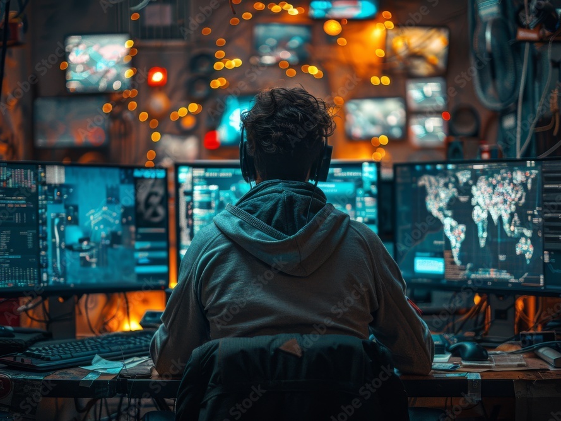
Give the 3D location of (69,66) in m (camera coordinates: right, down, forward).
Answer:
(-1.30, -0.88, 3.47)

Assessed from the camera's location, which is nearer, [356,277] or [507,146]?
[356,277]

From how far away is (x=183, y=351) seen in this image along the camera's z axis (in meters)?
1.28

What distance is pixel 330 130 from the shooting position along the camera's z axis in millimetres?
1360

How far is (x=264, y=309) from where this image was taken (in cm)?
114

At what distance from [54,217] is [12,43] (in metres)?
1.11

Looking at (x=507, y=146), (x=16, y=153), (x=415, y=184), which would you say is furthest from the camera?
(x=16, y=153)

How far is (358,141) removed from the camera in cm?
352

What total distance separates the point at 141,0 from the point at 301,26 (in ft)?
3.36

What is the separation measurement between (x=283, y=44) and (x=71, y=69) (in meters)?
1.31

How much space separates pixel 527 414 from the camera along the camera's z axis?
1.40 meters

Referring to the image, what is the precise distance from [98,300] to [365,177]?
1623 mm

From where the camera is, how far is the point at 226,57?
3.54 metres

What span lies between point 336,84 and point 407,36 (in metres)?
0.52

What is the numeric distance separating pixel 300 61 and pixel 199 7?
72 centimetres

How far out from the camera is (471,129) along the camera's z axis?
3.44m

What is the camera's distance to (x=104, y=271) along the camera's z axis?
1.91 m

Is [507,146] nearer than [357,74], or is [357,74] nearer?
[507,146]

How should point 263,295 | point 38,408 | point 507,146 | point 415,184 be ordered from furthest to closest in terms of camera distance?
point 507,146 > point 415,184 > point 38,408 > point 263,295

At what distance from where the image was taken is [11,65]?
3104mm

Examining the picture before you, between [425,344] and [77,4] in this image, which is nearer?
[425,344]

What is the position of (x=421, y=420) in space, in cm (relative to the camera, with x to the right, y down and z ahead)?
(32, 48, 129)

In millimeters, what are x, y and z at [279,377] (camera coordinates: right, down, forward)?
(-1, 281, 949)
